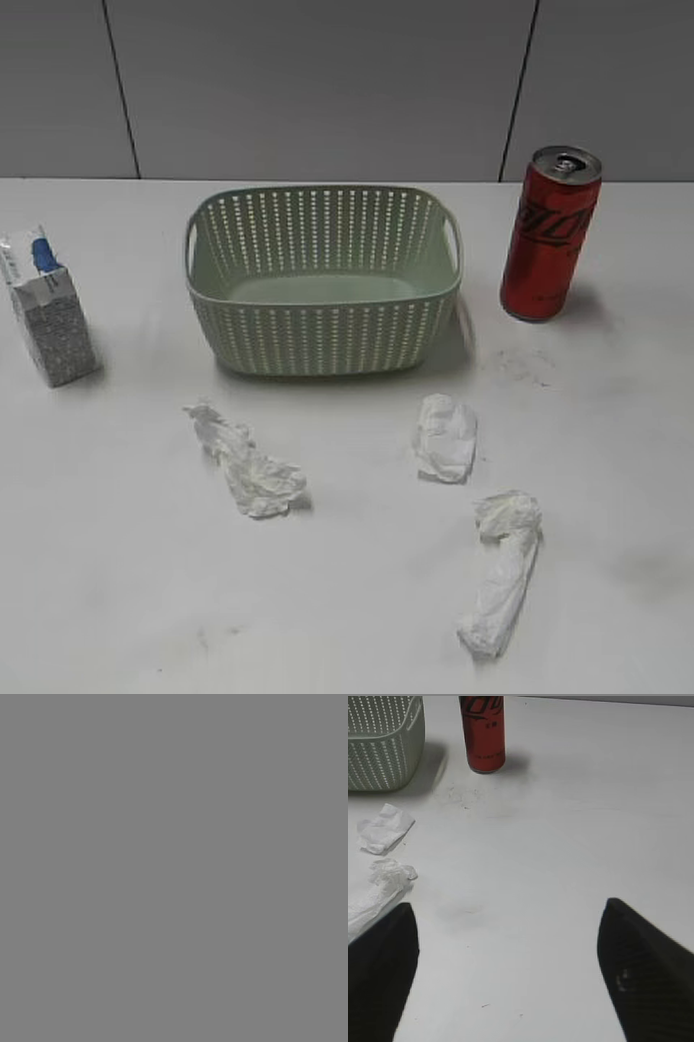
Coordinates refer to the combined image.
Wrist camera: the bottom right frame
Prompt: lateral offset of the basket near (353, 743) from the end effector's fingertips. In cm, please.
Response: left 17.1 cm

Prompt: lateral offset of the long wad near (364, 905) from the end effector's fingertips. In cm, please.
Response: left 13.9 cm

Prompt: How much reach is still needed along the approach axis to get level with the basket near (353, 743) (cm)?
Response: around 32.6 cm

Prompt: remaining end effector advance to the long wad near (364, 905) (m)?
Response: around 0.202 m

